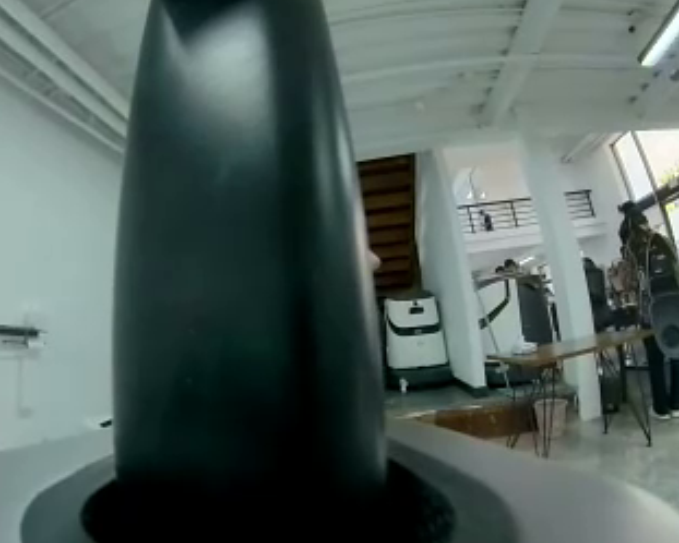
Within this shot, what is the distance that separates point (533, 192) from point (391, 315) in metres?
1.777

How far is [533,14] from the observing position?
5.402ft

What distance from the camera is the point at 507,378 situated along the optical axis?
262.5 cm

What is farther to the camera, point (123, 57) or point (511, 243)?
point (511, 243)

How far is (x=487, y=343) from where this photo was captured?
9.106 ft

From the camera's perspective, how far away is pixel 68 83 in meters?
1.286

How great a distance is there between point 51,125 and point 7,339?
1334 mm

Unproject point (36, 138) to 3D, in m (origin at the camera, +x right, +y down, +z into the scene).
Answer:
(-1.739, -0.779, 1.309)

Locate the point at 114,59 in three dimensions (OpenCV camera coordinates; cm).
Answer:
(-138.7, -137.2, 153.1)

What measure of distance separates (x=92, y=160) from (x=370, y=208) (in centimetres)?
283.9

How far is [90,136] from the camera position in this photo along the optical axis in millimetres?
1779

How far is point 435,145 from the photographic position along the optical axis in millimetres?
2910

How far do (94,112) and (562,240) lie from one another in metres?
3.594

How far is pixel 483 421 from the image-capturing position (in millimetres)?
2342

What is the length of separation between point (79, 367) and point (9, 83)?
176.1 cm

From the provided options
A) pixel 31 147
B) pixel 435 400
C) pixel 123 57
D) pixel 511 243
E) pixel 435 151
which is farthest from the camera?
pixel 511 243

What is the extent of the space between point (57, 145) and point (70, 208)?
0.426 metres

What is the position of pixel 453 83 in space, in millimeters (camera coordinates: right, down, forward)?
(975, -1499, 2445)

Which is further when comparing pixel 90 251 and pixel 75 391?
pixel 90 251

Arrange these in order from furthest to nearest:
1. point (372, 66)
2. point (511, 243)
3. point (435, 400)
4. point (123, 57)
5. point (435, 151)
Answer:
1. point (511, 243)
2. point (435, 151)
3. point (435, 400)
4. point (372, 66)
5. point (123, 57)

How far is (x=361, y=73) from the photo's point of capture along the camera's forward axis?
79.21 inches

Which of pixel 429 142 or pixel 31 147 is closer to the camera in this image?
pixel 31 147

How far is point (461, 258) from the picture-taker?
9.260ft
